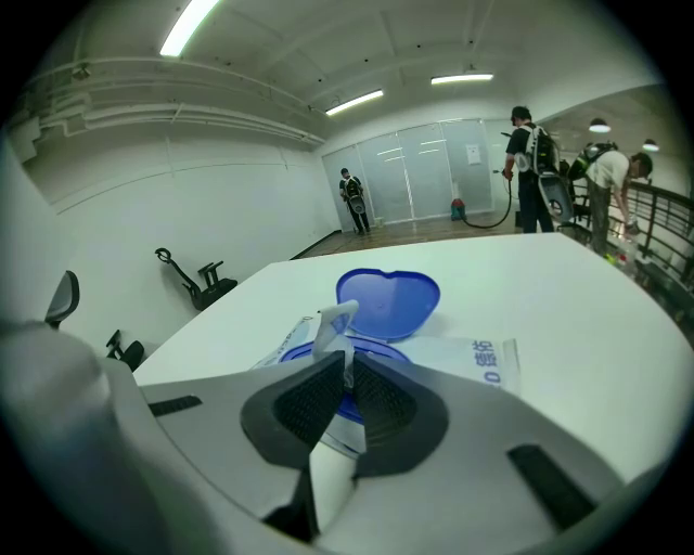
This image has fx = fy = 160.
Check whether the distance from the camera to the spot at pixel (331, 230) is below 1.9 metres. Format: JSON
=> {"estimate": false}
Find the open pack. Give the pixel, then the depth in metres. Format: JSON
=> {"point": [477, 363], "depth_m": 0.09}
